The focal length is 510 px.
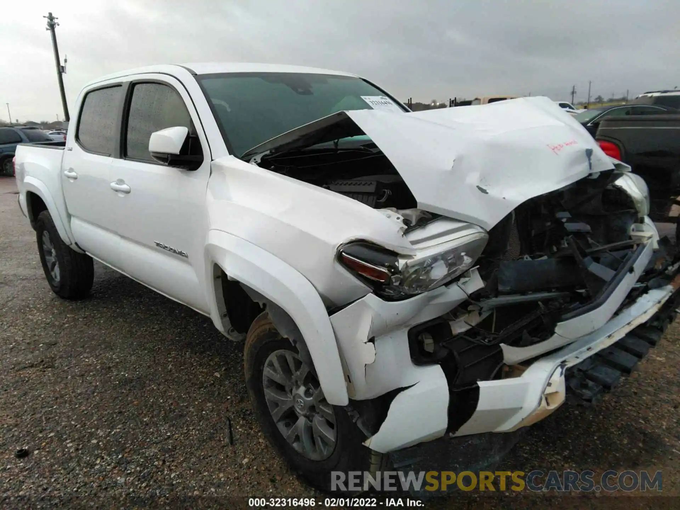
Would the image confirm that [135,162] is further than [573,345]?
Yes

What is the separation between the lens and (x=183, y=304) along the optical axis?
10.1 feet

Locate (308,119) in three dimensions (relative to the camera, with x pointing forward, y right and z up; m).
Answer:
(3.04, -0.19, 0.81)

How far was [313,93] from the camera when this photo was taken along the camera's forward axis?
325 cm

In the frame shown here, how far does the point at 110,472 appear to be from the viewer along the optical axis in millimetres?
2465

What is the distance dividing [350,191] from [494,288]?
826 millimetres

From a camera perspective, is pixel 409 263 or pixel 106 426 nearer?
pixel 409 263

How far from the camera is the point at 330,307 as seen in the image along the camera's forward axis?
72.3 inches

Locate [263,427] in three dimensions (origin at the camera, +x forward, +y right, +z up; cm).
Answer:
(249, -37, -84)

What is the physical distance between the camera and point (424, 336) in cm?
193

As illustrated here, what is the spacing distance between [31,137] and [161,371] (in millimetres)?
17885

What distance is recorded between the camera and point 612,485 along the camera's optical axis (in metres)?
2.29

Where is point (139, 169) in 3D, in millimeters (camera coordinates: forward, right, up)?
(3131, -1229, 527)

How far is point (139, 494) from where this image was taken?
233 centimetres

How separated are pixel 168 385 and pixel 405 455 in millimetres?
1885

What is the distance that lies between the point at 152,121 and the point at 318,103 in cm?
104

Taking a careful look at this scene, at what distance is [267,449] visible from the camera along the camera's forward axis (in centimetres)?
260

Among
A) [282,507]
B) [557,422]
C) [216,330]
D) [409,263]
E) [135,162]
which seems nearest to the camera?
[409,263]

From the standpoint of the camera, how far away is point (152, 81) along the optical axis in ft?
10.6

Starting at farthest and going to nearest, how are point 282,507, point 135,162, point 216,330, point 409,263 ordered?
point 216,330, point 135,162, point 282,507, point 409,263

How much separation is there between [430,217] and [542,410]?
2.70 ft

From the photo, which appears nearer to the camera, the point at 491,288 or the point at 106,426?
the point at 491,288

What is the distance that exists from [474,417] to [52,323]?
12.4ft
